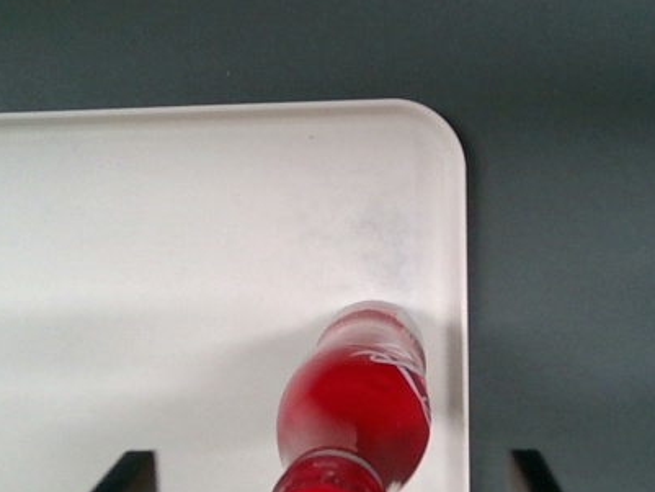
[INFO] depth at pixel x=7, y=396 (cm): 34
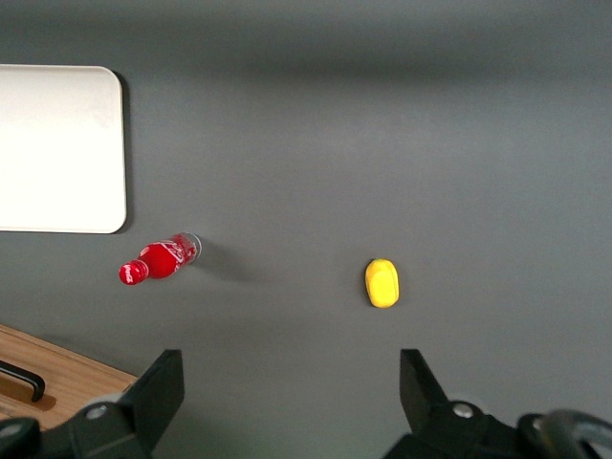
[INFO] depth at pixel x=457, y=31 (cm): 57
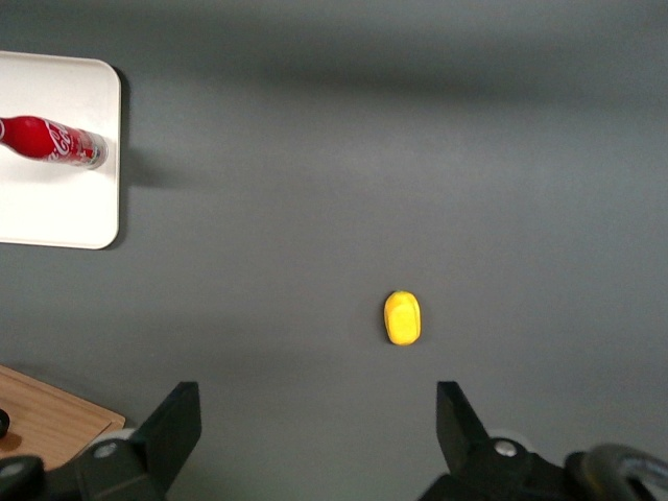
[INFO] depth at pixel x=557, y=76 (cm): 58
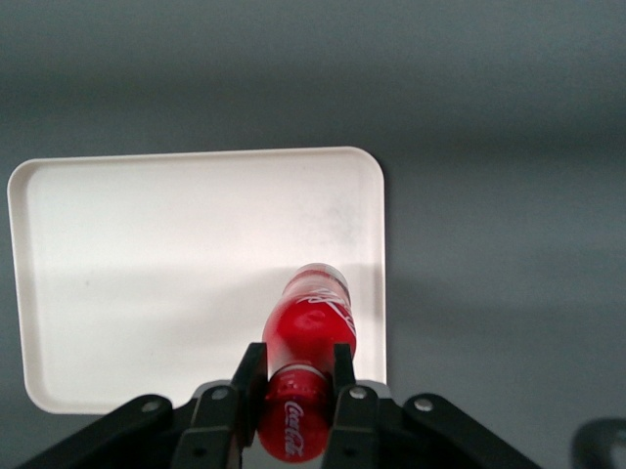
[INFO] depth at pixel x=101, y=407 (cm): 40
